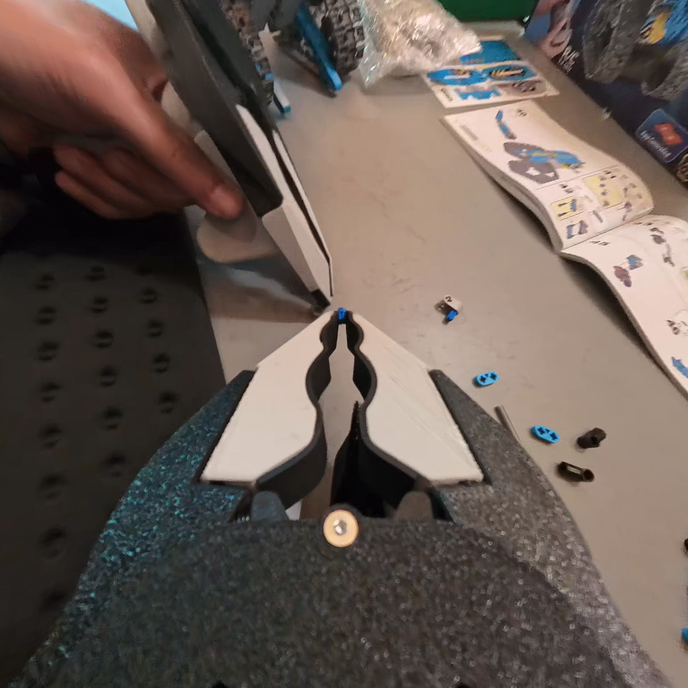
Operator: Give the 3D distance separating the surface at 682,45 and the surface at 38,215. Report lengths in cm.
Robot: 56.1 cm
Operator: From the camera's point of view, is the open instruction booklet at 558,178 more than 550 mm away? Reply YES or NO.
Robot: NO
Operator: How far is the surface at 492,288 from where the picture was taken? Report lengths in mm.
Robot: 224 mm
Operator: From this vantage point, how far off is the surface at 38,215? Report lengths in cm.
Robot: 17.1 cm
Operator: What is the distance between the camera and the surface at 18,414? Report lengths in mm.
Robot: 130 mm
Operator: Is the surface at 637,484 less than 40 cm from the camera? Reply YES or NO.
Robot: YES
